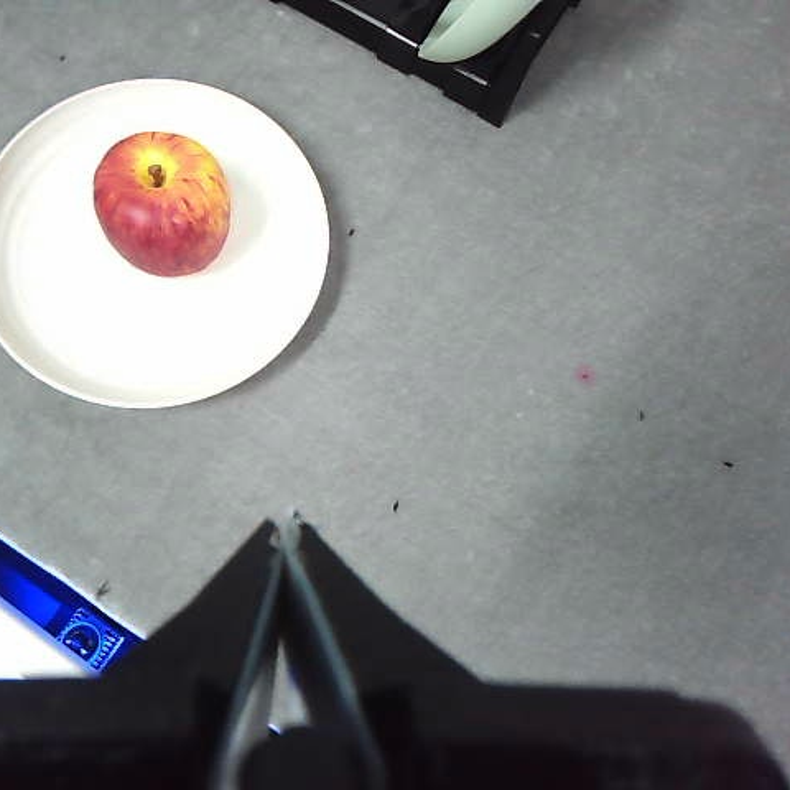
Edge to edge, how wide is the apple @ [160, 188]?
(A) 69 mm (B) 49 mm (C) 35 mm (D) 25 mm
(A)

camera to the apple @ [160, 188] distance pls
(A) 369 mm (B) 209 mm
(A)

